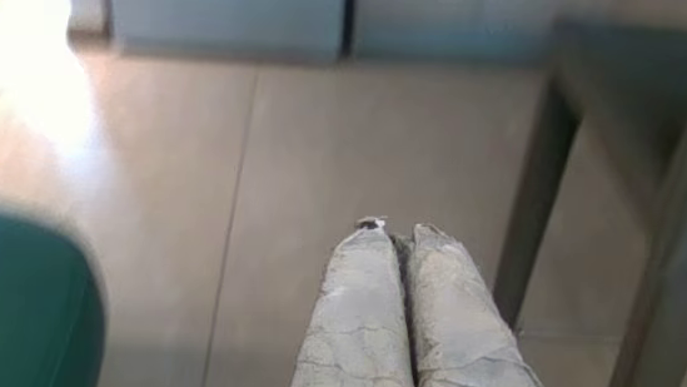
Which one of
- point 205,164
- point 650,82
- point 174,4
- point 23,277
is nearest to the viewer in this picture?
point 23,277

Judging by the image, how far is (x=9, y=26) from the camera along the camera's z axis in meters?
2.44

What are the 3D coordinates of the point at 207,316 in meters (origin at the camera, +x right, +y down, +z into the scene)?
(-0.232, 0.209, 1.361)

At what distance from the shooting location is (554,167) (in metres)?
0.96

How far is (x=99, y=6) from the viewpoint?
2.35 metres

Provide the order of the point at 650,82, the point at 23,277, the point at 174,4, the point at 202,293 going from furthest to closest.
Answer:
the point at 174,4, the point at 202,293, the point at 650,82, the point at 23,277

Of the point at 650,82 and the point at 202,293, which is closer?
the point at 650,82

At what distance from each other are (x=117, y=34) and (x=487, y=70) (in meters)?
1.06

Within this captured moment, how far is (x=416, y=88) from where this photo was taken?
226.9cm

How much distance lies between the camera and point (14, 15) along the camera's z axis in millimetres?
2523

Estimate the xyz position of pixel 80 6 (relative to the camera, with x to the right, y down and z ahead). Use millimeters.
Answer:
(-748, -523, 2367)

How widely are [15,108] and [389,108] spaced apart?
3.041 feet

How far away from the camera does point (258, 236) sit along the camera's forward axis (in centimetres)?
159.0

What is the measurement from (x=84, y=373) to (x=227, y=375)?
0.92m

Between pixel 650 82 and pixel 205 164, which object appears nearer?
pixel 650 82

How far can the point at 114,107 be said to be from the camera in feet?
6.66

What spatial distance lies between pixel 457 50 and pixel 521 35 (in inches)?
7.54

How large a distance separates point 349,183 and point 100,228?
0.54m

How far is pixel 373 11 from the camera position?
2.45 metres

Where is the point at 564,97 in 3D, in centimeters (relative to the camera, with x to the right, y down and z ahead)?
(24.2, -10.3, 91.5)

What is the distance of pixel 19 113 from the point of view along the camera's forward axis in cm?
196.3

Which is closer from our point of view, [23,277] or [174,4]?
[23,277]

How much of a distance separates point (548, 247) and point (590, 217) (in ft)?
0.54
